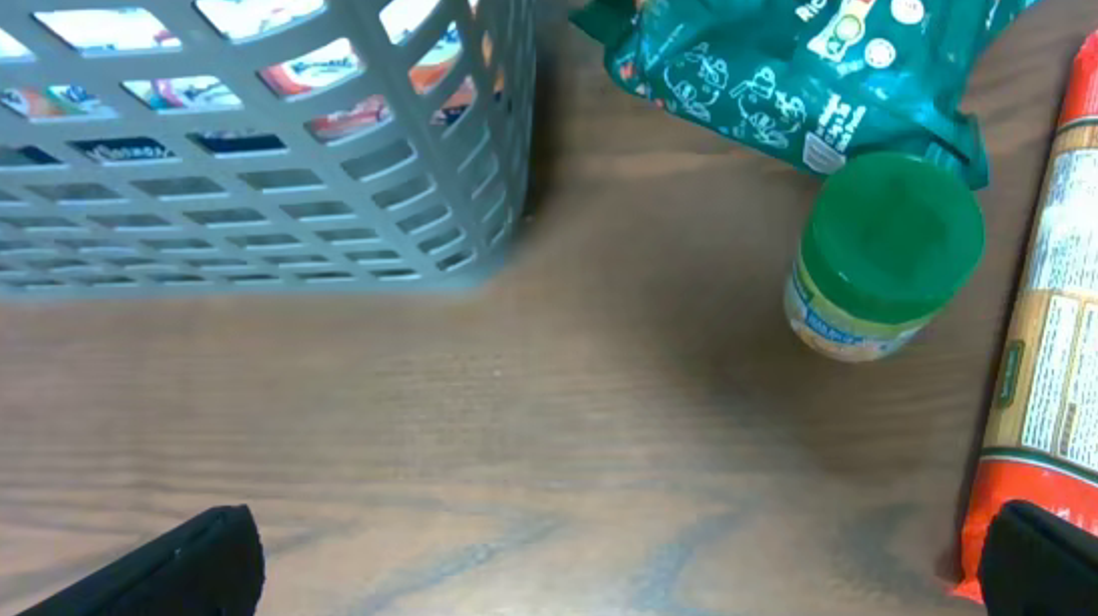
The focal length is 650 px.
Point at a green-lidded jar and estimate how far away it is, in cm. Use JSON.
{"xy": [894, 239], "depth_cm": 24.9}
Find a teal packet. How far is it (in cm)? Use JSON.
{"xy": [807, 57], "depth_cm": 29.2}
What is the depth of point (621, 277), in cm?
34.2
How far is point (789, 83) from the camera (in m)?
0.30
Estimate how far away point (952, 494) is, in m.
0.29
